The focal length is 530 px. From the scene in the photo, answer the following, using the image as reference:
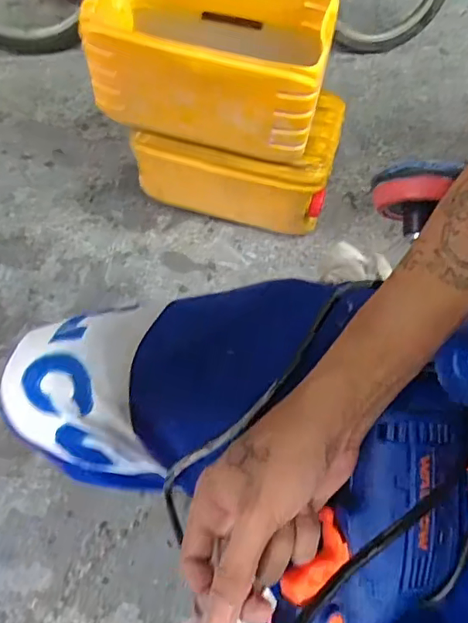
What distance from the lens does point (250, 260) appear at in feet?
3.730

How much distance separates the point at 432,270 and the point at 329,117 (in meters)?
0.769

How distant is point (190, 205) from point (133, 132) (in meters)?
0.200

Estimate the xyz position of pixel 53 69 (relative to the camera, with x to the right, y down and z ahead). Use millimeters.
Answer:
(-480, -655, 1358)

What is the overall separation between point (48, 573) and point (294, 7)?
104.2 cm

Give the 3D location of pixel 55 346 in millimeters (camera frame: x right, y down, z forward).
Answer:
(-148, 25, 459)

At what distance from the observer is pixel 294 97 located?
2.609ft

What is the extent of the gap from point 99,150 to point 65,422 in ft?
3.155

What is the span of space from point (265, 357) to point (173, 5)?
818 millimetres

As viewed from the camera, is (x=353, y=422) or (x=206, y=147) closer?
(x=353, y=422)

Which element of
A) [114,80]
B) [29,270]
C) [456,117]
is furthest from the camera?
[456,117]

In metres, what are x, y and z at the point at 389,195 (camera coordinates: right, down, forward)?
(0.121, -0.092, 0.394)

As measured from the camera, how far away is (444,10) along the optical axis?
140.2 cm

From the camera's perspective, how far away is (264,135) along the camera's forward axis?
0.884 m

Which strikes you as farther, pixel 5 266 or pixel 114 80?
pixel 5 266

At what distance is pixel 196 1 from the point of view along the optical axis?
0.943 m

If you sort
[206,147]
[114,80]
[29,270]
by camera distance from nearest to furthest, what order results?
1. [114,80]
2. [206,147]
3. [29,270]

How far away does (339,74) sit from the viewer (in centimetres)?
133.0

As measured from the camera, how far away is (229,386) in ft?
1.550

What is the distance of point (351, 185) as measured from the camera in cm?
120.3

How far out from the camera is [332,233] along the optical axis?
114.6cm

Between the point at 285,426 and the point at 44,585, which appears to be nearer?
the point at 285,426

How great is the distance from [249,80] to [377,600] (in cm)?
68.4
